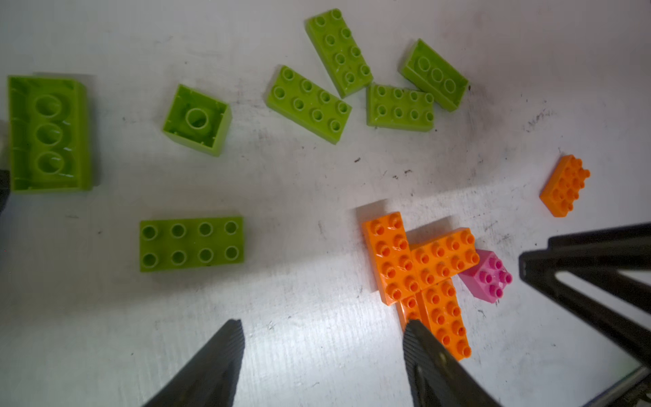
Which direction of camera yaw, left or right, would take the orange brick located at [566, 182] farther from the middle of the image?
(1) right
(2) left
2
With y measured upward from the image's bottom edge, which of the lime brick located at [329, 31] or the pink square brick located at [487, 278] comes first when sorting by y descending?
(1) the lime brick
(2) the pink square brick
1
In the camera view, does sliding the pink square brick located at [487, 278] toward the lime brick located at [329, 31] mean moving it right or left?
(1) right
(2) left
2
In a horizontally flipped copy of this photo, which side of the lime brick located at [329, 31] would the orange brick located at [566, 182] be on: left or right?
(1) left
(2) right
1
